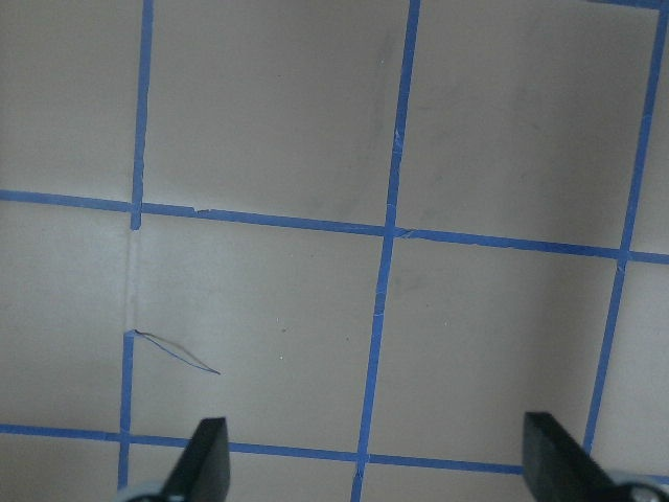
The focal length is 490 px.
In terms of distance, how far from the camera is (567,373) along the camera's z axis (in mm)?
502

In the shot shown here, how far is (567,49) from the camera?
0.457m

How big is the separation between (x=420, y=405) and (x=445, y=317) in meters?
0.096

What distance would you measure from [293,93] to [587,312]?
0.365 metres

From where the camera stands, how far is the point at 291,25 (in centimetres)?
44.8

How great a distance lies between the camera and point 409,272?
19.02 inches

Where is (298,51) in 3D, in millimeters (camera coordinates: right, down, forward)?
(-35, -185, 451)

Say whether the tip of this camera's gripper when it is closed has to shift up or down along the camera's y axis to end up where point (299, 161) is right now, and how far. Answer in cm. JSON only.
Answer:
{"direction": "up", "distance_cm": 14.3}

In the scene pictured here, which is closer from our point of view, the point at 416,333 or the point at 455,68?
the point at 455,68

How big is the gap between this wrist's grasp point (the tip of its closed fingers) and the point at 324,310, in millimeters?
327

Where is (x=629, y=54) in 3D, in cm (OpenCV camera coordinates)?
(27.8, -18.6, 45.9)

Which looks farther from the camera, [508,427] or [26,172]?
[508,427]

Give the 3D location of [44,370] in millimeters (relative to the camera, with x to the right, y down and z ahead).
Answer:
(-295, 121, 488)

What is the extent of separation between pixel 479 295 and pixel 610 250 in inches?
5.46

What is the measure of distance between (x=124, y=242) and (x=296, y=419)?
0.812ft

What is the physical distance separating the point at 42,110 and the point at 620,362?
622 millimetres

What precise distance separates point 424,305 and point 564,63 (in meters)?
0.267

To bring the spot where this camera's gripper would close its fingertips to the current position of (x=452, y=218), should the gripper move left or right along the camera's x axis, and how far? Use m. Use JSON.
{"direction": "right", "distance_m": 0.101}

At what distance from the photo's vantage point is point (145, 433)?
50.0 centimetres

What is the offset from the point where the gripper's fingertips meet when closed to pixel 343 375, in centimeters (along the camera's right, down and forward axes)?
(-0.5, 7.0, 33.6)

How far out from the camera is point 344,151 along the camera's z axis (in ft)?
1.525

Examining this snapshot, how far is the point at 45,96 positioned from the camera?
0.451m

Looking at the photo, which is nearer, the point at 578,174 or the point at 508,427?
the point at 578,174

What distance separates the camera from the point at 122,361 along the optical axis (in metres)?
0.489

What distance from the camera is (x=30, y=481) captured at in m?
0.505
